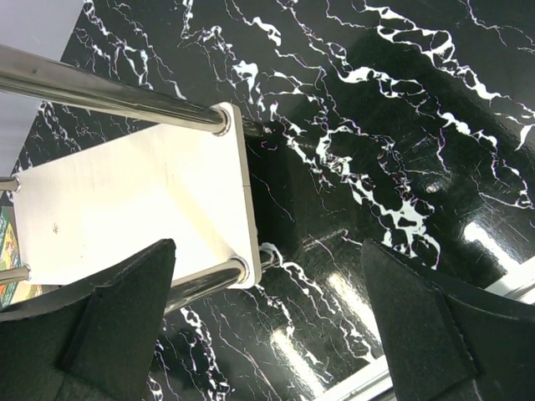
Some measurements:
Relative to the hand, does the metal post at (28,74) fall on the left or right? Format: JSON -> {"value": "left"}
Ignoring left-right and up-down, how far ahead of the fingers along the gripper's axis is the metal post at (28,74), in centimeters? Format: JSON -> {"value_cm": 9.2}
